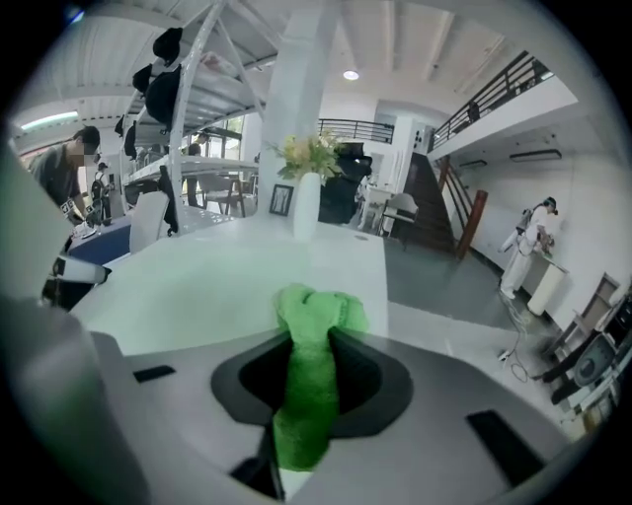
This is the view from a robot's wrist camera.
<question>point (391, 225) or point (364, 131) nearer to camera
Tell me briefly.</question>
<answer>Point (391, 225) is closer.</answer>
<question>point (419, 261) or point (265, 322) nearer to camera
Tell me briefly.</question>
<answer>Point (265, 322) is closer.</answer>
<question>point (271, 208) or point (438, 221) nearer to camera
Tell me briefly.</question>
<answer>Point (271, 208) is closer.</answer>
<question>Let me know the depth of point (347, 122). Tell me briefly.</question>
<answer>15.7 ft or so.</answer>
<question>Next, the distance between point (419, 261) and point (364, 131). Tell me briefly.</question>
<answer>Roughly 19.0 ft.</answer>
